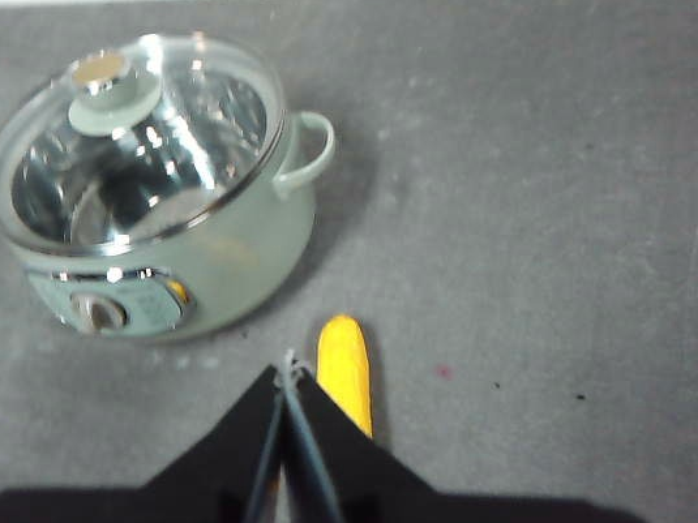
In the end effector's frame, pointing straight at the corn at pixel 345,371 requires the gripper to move down.
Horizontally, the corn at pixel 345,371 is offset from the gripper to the right.
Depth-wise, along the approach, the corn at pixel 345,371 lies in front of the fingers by 25 centimetres.
